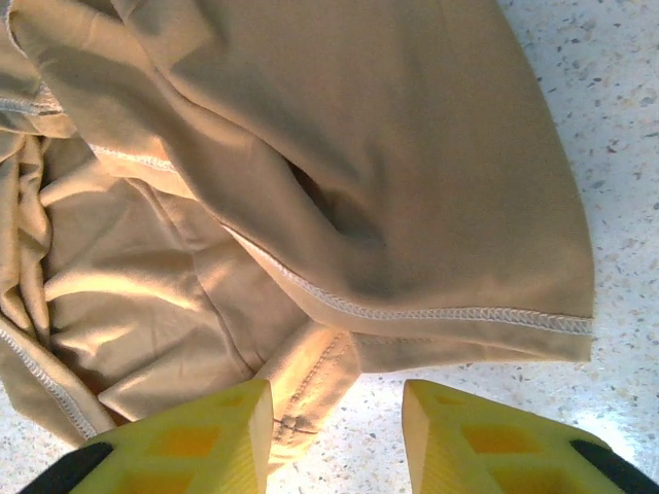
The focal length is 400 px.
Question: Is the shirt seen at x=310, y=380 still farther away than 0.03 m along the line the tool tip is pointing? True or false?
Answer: True.

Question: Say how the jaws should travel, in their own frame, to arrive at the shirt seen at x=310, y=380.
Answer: 0.011 m left; 0.061 m down; 0.070 m forward.

